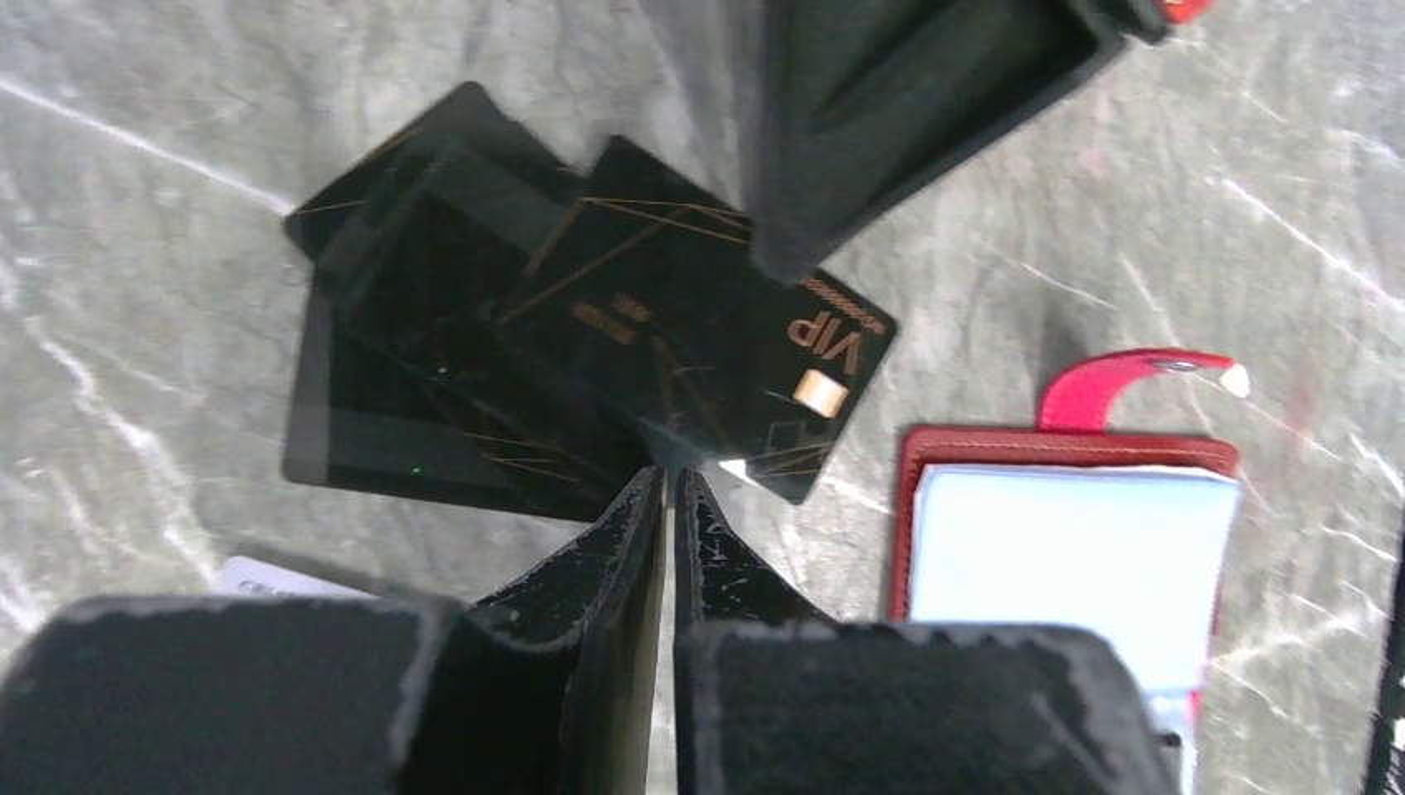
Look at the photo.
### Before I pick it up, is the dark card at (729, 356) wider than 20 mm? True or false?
True

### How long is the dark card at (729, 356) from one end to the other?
85 mm

